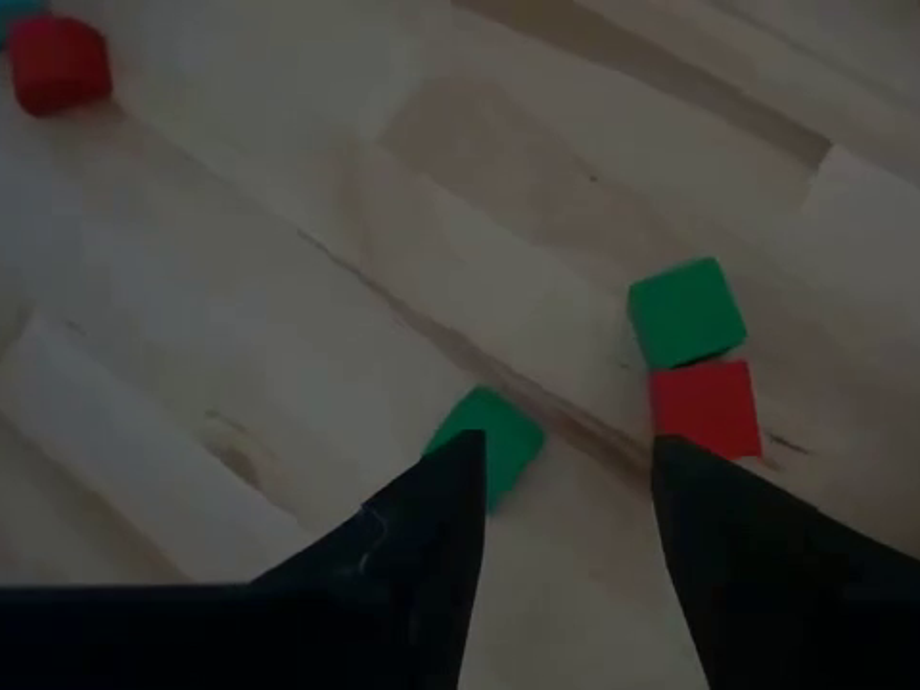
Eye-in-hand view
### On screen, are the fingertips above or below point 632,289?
In the photo, the fingertips are below point 632,289.

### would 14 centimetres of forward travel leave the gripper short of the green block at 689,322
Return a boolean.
false

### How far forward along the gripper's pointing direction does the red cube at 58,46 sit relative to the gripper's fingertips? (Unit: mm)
Approximately 192 millimetres.

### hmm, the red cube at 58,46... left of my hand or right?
The answer is left.

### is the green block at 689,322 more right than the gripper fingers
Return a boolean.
true

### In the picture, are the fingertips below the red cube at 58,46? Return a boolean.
True.

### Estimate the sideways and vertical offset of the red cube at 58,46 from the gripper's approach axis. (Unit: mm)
Go 204 millimetres left and 83 millimetres up.

